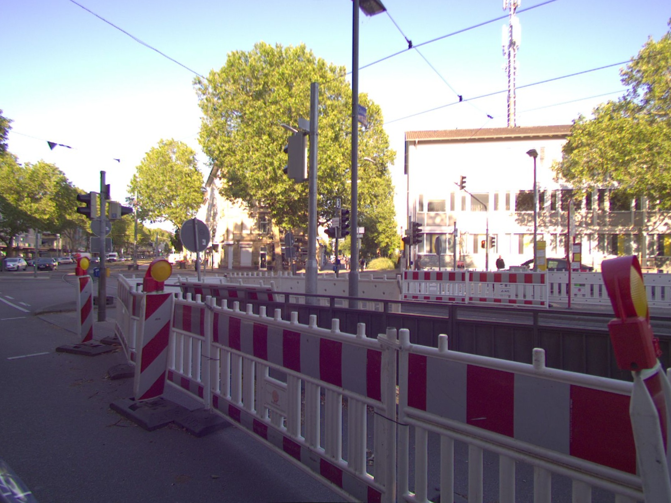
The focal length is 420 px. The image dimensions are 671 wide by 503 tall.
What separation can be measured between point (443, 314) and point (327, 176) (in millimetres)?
26024

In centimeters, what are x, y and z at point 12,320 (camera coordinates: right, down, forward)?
(-773, 159, 973)

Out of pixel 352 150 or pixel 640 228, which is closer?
pixel 352 150

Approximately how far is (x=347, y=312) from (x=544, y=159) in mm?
36503

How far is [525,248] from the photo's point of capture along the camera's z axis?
124 ft

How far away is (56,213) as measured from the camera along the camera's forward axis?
66.0 metres

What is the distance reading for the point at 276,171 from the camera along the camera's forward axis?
37135 mm

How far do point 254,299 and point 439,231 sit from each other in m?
34.5

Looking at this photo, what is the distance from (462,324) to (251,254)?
45845 mm

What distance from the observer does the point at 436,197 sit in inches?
1515

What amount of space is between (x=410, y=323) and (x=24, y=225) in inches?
2730

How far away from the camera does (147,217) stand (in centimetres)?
6162

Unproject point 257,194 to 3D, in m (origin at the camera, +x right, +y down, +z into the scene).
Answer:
(-7.65, -5.42, 40.64)

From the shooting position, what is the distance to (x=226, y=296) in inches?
235

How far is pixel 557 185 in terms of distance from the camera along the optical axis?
3690 centimetres

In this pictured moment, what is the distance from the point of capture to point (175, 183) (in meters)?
58.1

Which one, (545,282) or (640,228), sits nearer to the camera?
(545,282)

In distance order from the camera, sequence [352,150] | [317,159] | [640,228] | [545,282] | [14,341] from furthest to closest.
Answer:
[640,228] → [545,282] → [14,341] → [317,159] → [352,150]

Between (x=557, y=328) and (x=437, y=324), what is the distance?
259 cm

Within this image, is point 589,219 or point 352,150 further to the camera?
point 589,219

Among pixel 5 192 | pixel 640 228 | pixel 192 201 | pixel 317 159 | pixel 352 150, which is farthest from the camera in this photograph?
pixel 5 192

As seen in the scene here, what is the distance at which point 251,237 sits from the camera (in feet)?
175

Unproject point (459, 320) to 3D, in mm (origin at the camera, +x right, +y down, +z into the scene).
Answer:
(3111, 1678, 10640)
